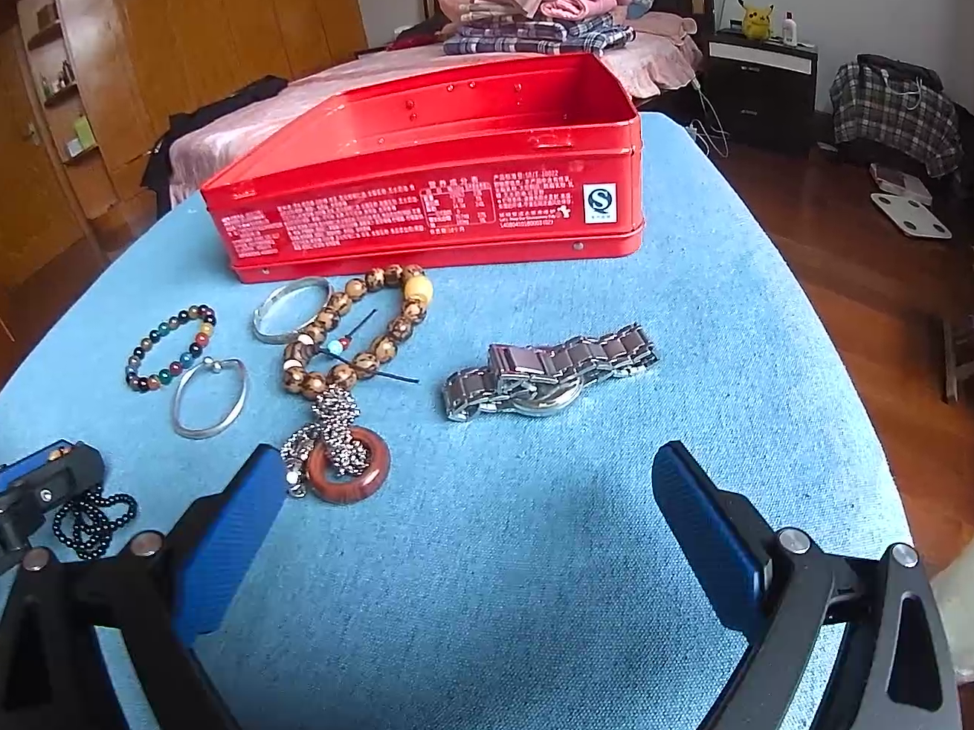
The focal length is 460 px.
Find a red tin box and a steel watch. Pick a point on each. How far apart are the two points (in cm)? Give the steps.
Red tin box: at (439, 182), depth ≈ 20.5 cm
Steel watch: at (547, 375), depth ≈ 15.3 cm
Gap in the image plane ≈ 9.2 cm
Depth gap = 20.5 - 15.3 = 5.2 cm
Straight-line distance = √(gap in the image plane² + depth gap²) = √(9.2² + 5.2²) = 10.6 cm
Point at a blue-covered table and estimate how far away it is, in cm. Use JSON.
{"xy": [543, 554], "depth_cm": 11.4}
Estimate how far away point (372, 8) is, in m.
3.093
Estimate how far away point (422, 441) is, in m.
0.154
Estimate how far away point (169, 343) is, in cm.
23.4
